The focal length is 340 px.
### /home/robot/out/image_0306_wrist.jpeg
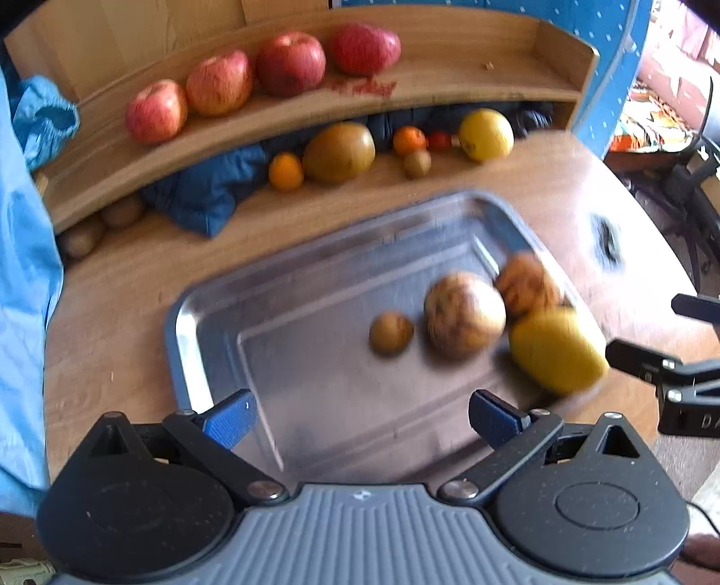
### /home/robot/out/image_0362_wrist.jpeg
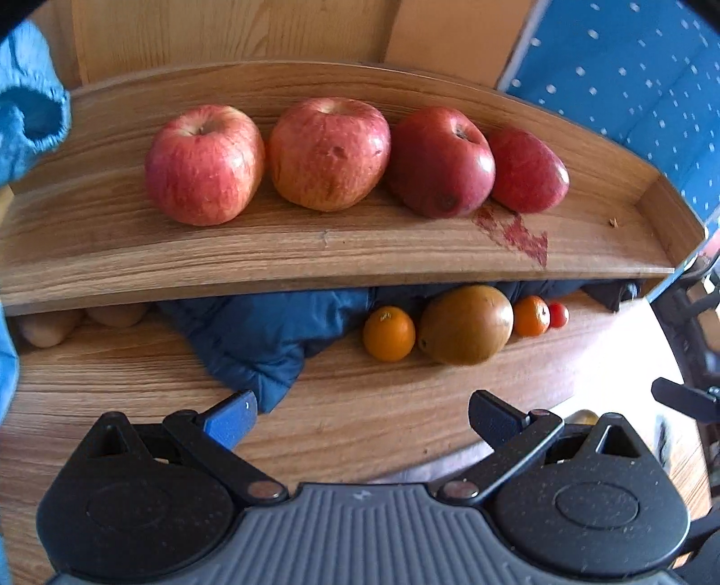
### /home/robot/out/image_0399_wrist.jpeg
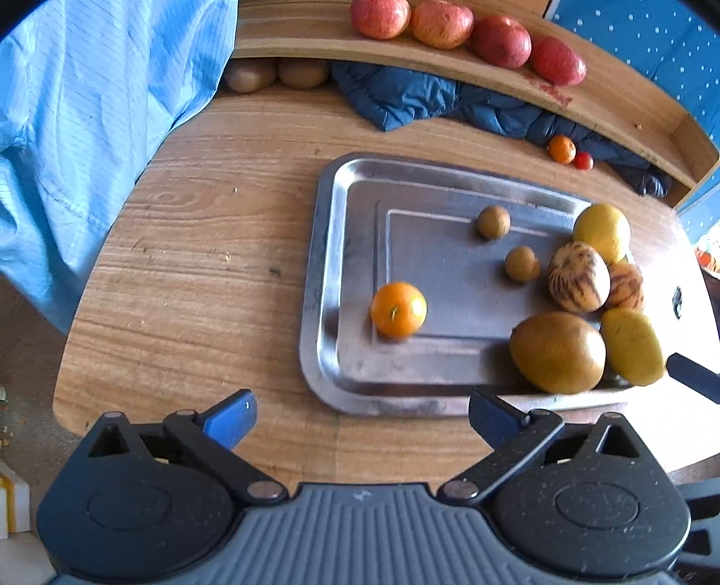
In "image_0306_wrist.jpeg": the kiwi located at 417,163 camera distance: 28.6 cm
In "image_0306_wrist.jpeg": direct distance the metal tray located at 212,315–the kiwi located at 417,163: 22.4 cm
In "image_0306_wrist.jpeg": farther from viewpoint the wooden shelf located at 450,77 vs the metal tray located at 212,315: the wooden shelf
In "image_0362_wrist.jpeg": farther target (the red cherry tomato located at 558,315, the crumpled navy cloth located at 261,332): the red cherry tomato
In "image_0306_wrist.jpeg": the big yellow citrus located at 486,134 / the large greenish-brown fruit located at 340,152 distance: 14.5 cm
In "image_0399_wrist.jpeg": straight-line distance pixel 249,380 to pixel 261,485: 14.1 cm
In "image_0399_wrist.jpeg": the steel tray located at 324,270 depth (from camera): 21.3 cm
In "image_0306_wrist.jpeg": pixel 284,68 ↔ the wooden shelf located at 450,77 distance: 17.6 cm
